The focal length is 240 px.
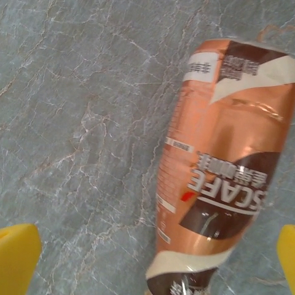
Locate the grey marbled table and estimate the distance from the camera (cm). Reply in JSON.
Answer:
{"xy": [51, 123], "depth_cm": 19.5}

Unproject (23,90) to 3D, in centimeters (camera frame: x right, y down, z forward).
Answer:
(-10.4, -4.8, 20.5)

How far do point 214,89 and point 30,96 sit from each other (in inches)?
6.33

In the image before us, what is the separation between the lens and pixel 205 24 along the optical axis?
175mm

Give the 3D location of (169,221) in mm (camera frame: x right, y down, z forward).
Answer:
(11, 37, 120)

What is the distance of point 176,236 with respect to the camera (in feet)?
0.386

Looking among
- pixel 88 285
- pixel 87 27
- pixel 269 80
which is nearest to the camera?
pixel 269 80

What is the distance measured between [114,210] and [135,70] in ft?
0.345

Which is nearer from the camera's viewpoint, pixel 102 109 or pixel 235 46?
pixel 235 46

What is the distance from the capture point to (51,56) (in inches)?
8.00

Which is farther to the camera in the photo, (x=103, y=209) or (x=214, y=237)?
(x=103, y=209)

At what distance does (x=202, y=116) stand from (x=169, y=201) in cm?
4.4

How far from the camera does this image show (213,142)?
10.6cm

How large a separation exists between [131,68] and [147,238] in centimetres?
12.5

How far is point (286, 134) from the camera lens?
11.0cm

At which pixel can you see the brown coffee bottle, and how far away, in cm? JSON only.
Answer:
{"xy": [223, 166], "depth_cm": 10.5}

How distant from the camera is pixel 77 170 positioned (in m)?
0.185

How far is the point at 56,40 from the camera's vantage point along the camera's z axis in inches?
8.03

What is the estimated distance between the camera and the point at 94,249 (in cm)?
17.4
